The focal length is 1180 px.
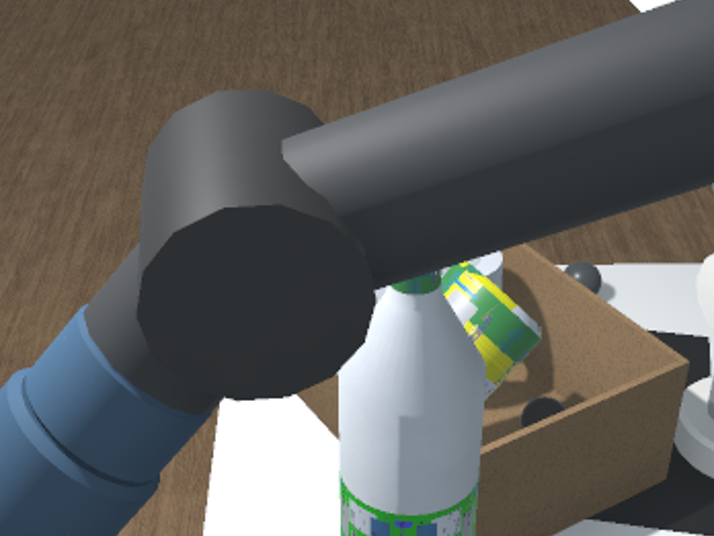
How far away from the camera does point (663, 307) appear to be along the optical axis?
3.789 feet

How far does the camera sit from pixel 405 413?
2.172 feet

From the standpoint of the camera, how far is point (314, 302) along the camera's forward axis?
46.6 cm

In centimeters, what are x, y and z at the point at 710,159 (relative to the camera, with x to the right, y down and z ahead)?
(13.2, -4.0, 44.3)

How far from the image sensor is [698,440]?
0.944 meters

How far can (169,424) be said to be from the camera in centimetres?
49.8

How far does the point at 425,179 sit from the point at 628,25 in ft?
0.314

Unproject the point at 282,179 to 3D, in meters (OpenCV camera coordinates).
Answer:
(-0.029, -0.034, 0.458)

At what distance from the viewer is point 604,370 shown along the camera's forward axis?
3.186 feet

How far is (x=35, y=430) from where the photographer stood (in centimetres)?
49.7

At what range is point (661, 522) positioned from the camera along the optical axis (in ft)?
2.988

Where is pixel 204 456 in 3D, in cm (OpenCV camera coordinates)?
(-24.7, 30.5, 189.7)

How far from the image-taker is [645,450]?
913 mm
